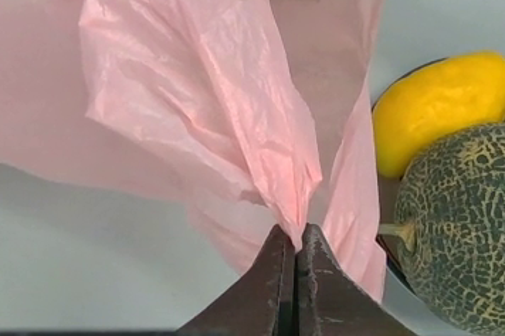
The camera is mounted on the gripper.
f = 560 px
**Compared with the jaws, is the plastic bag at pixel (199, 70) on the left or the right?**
left

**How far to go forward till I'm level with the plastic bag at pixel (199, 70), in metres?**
0.034

